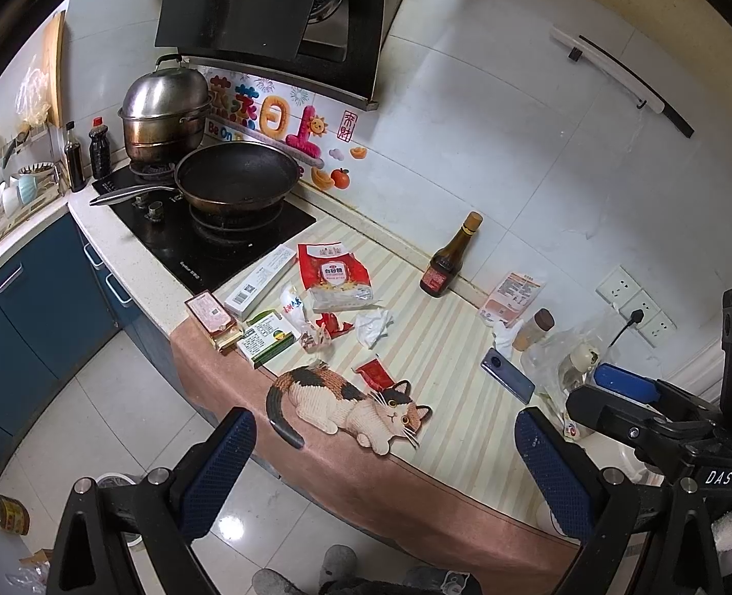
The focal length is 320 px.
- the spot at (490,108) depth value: 52.3 cm.
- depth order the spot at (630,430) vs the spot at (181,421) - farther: The spot at (181,421).
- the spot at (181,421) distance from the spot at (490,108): 143.9 cm.
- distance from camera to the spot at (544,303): 70.7 cm.
